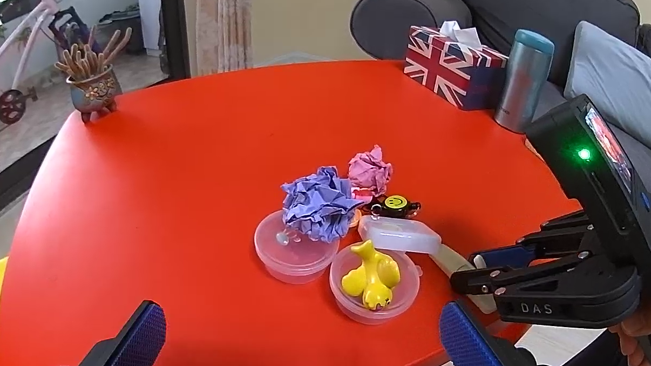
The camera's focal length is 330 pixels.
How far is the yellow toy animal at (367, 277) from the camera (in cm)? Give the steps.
Real size ≈ 3.2 cm
Edges: (355, 296), (384, 254)
Apparent size = sqrt((384 - 355)^2 + (296 - 254)^2) = 51 px
Depth = focal length * real size / apparent size = 330 * 3.2 / 51 = 20.7 cm
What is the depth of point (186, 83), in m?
0.501
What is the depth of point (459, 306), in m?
0.099
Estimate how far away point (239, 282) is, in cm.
23.4
